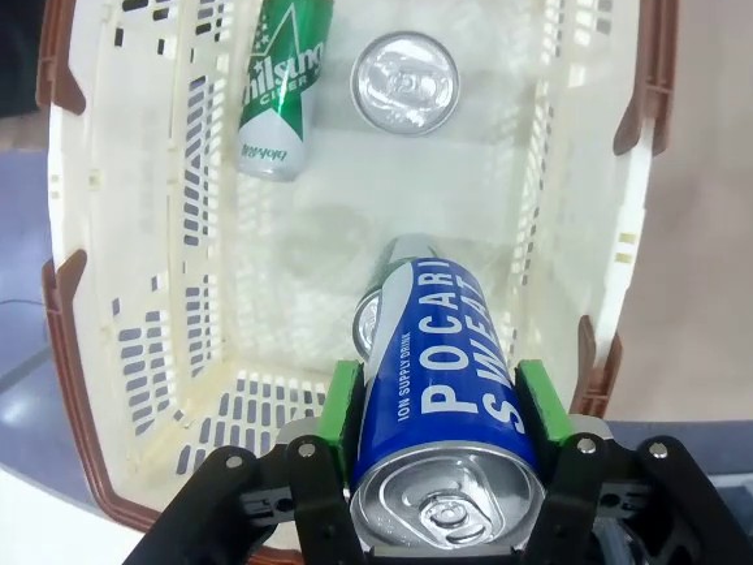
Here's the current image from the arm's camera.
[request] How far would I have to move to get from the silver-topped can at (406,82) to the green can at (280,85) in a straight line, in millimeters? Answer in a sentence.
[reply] Between the silver-topped can at (406,82) and the green can at (280,85), the distance is 119 mm.
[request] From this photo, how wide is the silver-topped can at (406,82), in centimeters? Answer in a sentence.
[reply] The width across the silver-topped can at (406,82) works out to 5.2 cm.
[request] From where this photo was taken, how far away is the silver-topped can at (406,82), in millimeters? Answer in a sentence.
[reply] The silver-topped can at (406,82) appears at a camera distance of 213 mm.
